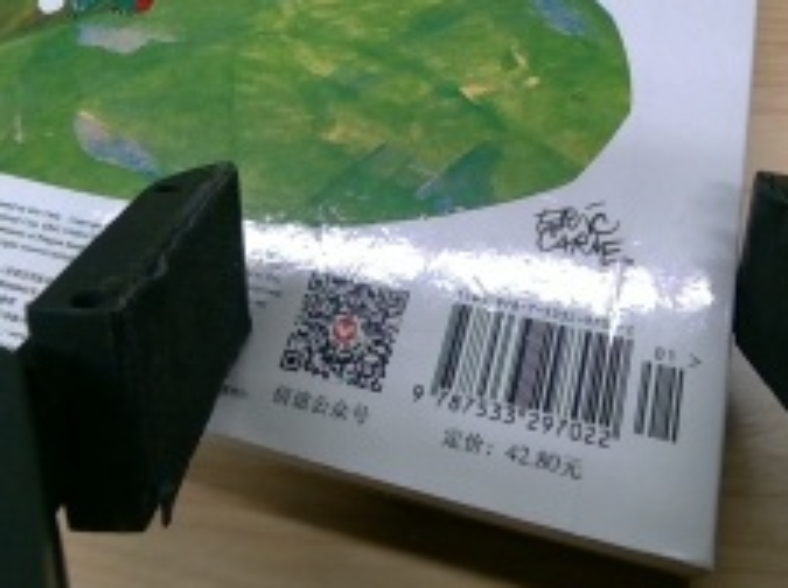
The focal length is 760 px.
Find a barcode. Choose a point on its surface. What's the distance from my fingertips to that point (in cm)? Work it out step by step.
Where the fingertips would meet: at (489, 239), depth ≈ 11.2 cm
Barcode: at (530, 362), depth ≈ 9.0 cm
Ahead = object depth − fingertip depth = 9.0 − 11.2 = -2.2 cm
Right of the fingertips ≈ 0.3 cm
Down from the fingertips ≈ 1.3 cm
Total distance = √(ahead² + right² + down²) = √((-2.2)² + 0.3² + 1.3²) = 2.6 cm
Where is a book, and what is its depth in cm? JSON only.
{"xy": [401, 5], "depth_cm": 12.6}
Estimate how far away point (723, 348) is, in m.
0.089
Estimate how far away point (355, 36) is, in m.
0.122
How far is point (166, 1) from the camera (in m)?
0.131
